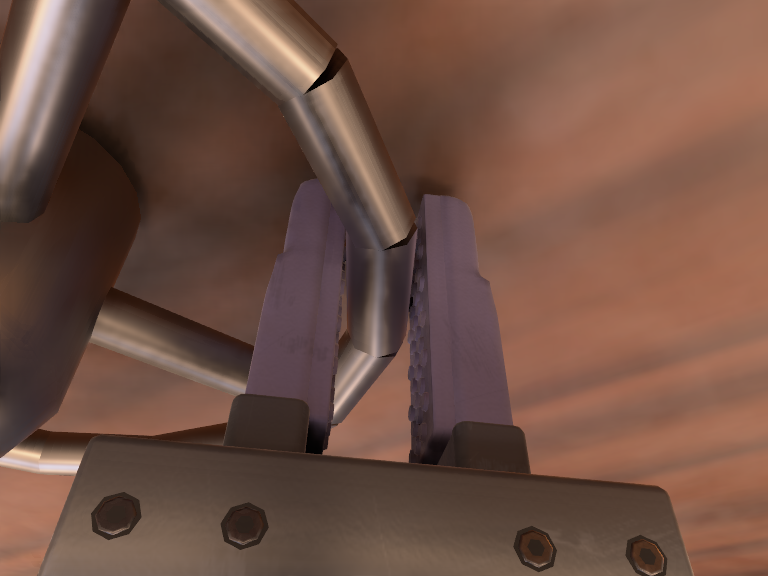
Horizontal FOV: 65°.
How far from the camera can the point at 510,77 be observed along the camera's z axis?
4.39 inches

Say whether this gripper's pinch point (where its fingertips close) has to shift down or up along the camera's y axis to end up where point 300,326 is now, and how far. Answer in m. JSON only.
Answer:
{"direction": "down", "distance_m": 0.021}

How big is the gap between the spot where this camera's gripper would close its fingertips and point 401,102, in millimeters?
25

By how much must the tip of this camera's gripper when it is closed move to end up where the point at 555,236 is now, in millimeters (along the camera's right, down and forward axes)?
(40, 3, 10)

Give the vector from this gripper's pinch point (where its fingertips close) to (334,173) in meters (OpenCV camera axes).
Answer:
(-0.006, -0.001, -0.042)

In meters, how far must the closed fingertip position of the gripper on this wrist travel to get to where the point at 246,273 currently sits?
0.042

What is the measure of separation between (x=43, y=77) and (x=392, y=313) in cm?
6.5

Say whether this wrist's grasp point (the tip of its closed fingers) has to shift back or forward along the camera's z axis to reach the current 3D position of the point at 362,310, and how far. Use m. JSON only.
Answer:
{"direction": "back", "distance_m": 0.018}

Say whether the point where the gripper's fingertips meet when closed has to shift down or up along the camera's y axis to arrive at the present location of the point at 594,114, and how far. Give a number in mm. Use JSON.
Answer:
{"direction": "up", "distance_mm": 18}

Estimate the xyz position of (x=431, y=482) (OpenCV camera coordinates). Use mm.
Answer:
(5, 22, 70)

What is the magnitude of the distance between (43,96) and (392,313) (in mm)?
64

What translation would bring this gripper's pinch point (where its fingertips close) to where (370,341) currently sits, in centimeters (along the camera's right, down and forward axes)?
(-0.2, 2.5, -1.3)

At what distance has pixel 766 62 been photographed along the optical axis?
0.355 feet

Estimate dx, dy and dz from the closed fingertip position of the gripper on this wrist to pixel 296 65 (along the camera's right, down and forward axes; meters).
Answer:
(-0.010, -0.013, -0.053)

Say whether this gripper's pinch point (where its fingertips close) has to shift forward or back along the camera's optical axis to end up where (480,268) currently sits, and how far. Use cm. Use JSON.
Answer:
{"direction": "forward", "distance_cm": 1.9}

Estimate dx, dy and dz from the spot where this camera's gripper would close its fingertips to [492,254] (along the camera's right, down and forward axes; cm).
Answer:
(2.7, 0.7, 1.5)

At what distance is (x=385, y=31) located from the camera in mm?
106

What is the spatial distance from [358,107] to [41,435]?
0.136m

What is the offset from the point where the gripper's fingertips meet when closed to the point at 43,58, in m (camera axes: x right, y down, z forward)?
(-0.042, -0.014, -0.054)

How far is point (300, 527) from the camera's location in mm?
64
